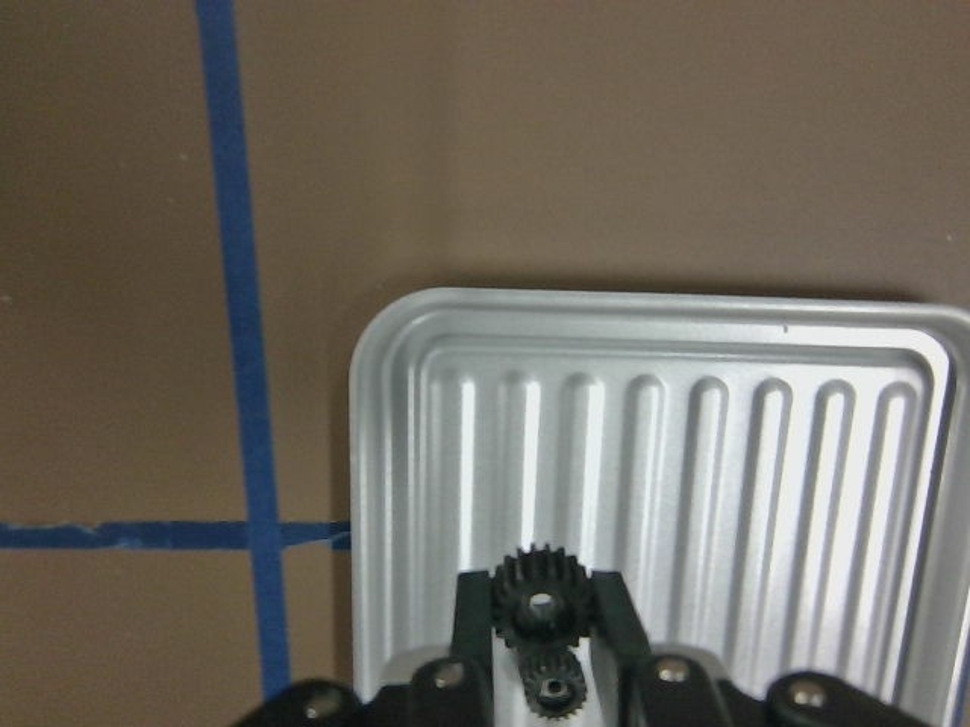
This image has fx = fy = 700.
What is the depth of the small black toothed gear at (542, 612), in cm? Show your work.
True size ≈ 2.1 cm
Endpoints: (542, 549), (542, 647)
Size in the image = 647 − 549 = 98 px
Depth = focal length × true size / size in the image = 700 × 2.1 / 98 = 15.0 cm
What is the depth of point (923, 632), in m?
0.237
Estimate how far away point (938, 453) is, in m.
0.225
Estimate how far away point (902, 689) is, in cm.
24.3
